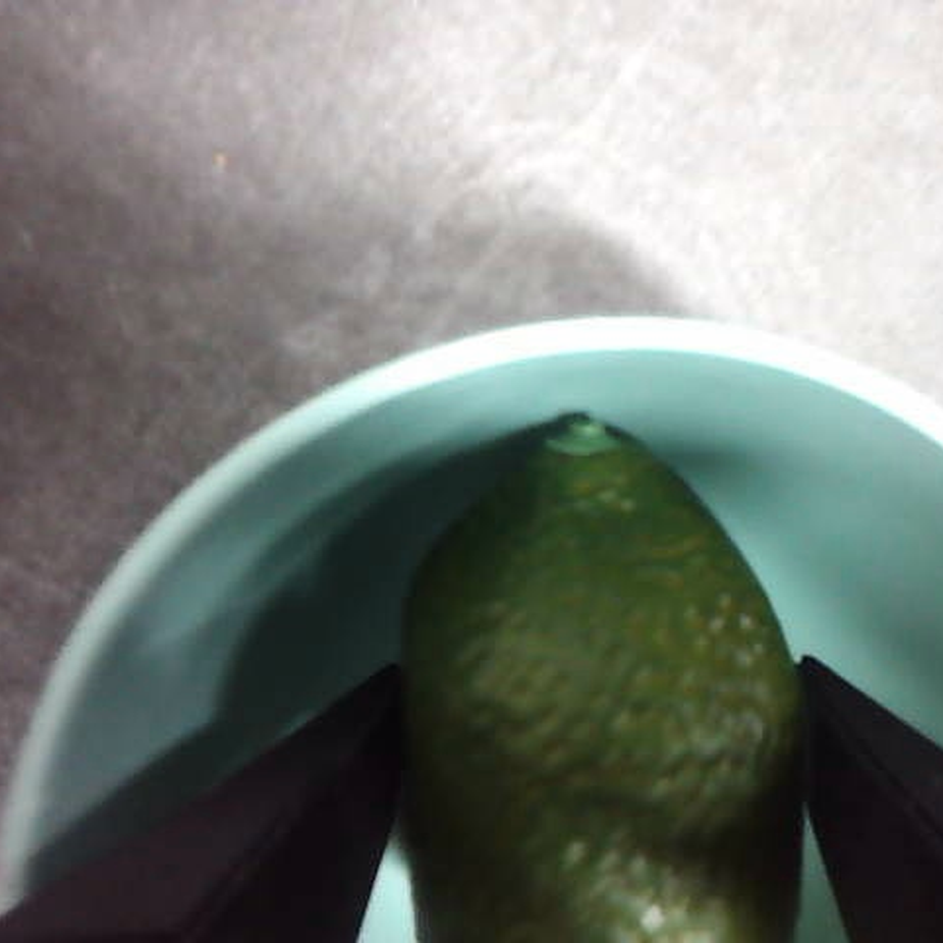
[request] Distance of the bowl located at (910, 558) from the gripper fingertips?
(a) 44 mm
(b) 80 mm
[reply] (a)
